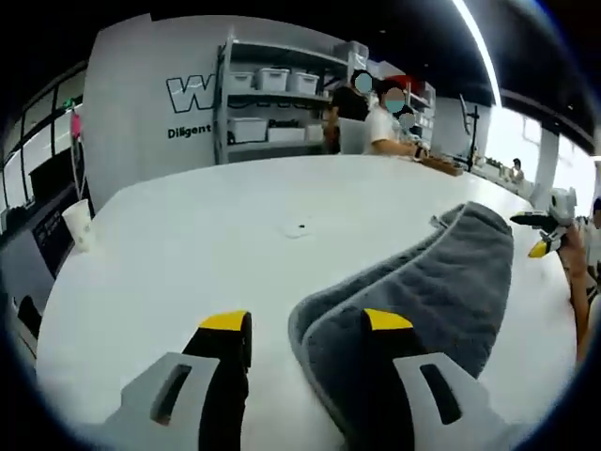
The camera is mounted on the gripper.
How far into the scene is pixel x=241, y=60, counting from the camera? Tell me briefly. Close to 1.678 metres.
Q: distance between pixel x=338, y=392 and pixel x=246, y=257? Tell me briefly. ~0.185 metres
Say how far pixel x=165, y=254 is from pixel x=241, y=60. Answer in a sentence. I get 2.536 metres.
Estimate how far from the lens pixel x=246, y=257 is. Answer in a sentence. I'd say 0.239 metres.
